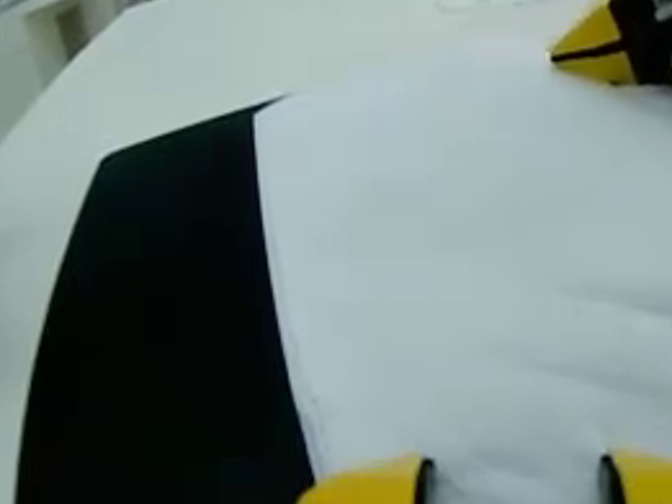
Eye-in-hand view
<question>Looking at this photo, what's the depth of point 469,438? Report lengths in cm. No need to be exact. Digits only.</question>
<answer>13</answer>
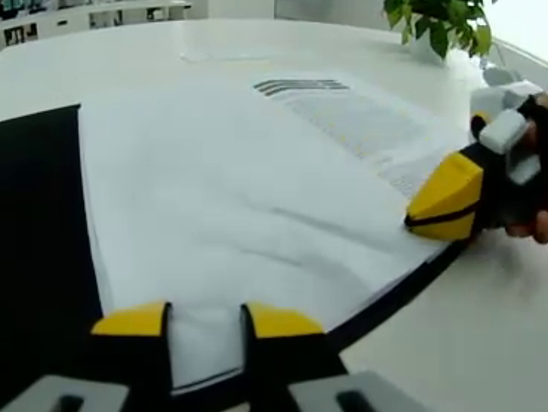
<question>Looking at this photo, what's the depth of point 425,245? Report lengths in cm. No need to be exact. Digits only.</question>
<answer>17</answer>
